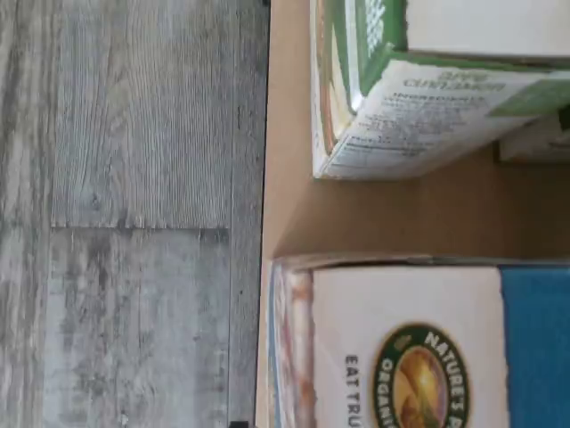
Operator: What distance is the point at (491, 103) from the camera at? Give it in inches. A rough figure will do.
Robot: 6 inches
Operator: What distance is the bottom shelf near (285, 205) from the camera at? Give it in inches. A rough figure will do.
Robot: 13 inches
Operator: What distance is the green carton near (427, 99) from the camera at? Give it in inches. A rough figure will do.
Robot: 6 inches
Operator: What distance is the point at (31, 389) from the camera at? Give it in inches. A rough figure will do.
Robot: 15 inches
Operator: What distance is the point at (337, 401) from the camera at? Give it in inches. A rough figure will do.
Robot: 4 inches
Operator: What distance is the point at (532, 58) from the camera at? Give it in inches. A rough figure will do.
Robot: 5 inches
